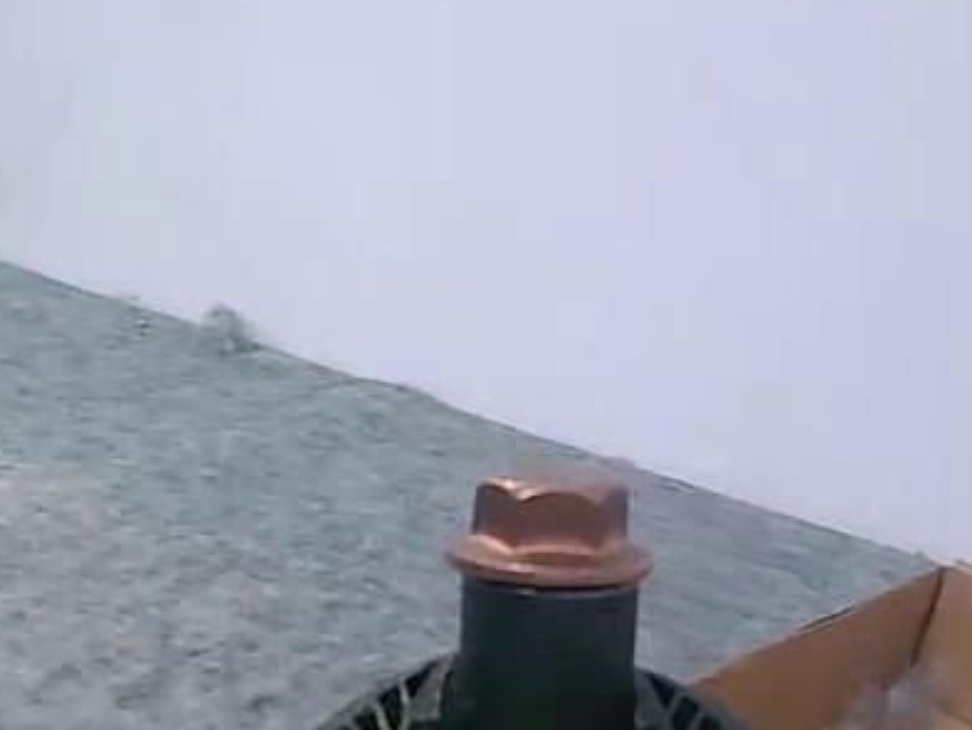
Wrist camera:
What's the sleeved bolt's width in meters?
0.011 meters
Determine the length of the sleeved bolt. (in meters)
0.017 meters
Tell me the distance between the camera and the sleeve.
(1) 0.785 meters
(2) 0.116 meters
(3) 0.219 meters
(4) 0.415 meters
(2) 0.116 meters
